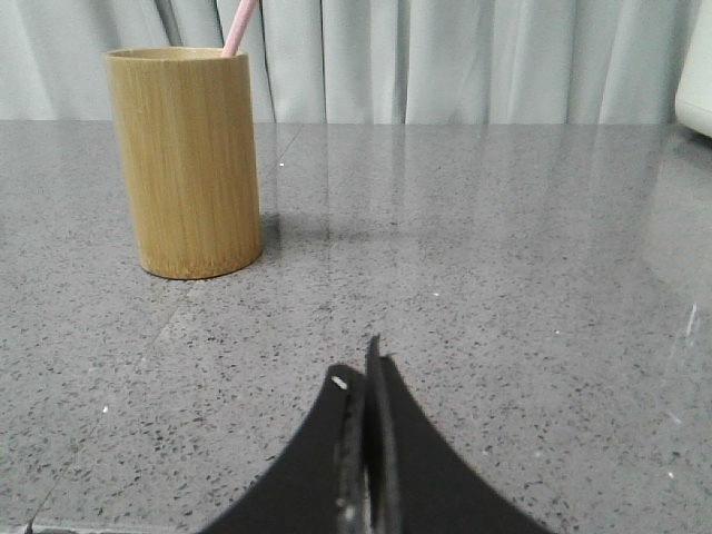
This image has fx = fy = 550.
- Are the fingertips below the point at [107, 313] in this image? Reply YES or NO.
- YES.
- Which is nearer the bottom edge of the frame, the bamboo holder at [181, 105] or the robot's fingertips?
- The robot's fingertips.
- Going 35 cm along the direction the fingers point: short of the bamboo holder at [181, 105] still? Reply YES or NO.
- NO.
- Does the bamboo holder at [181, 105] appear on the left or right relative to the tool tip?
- Left.
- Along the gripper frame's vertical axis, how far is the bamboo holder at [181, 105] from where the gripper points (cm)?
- 4.2 cm up.
